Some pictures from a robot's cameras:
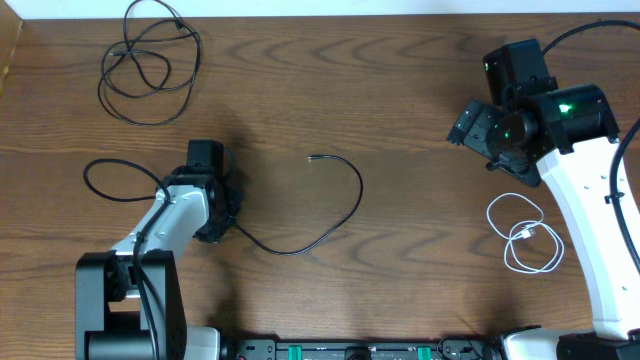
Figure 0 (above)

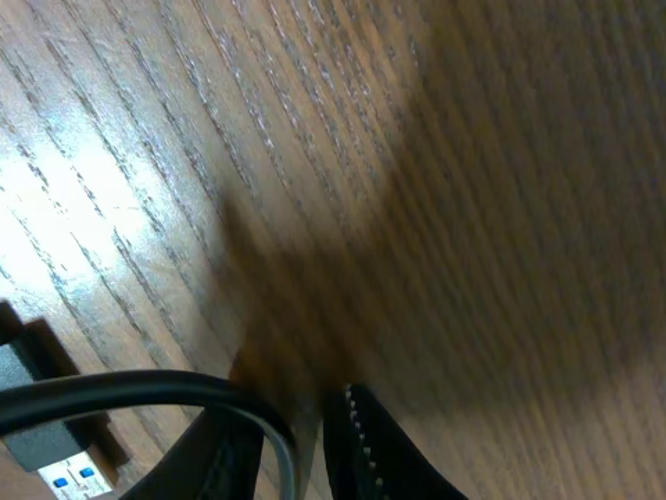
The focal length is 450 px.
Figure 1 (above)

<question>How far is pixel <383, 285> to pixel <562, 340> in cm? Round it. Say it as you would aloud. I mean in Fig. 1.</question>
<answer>four centimetres</answer>
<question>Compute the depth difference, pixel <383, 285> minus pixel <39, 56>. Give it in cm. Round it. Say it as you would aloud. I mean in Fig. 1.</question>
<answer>two centimetres</answer>
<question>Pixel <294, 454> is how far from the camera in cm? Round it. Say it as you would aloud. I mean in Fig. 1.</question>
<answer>ten centimetres</answer>
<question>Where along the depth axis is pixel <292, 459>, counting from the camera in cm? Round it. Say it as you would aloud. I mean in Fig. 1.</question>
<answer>nine centimetres</answer>
